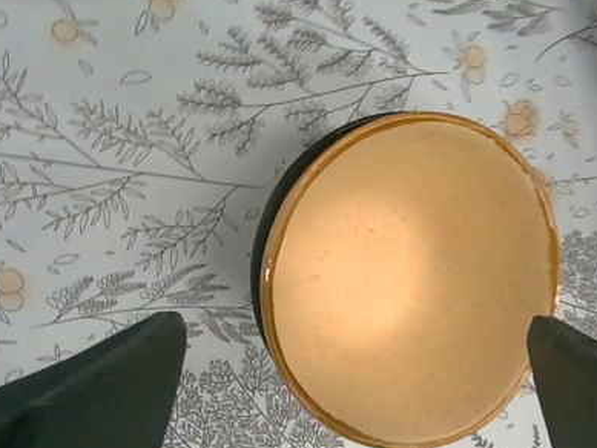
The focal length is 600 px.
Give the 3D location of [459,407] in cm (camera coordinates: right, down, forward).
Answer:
(5.6, 6.4, 20.2)

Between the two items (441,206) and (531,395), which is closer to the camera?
(441,206)

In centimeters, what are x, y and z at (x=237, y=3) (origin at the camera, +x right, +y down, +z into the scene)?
(-2.4, -8.9, 25.3)

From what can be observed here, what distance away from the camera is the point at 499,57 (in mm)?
281

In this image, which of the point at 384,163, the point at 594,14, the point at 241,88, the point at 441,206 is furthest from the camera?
the point at 594,14

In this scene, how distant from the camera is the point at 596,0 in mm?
292

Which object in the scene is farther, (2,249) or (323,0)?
(323,0)

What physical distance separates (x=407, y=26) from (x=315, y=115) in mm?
59

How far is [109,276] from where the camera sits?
0.816 feet

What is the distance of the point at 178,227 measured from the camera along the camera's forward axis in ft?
0.83

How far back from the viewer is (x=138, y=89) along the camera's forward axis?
24.7 centimetres

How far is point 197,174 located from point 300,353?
10.3 centimetres

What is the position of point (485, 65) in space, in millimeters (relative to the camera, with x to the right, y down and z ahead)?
(88, -75, 280)

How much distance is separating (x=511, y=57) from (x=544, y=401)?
0.20 metres

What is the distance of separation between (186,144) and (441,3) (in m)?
0.13

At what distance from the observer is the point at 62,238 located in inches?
9.60

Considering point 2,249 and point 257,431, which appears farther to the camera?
point 257,431

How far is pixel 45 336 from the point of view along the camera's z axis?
0.803ft

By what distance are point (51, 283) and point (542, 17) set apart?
251 millimetres

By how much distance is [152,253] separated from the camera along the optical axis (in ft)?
0.83

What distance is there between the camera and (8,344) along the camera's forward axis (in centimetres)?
24.2

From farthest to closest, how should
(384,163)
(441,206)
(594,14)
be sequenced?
(594,14)
(441,206)
(384,163)

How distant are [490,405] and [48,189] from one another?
0.18 meters
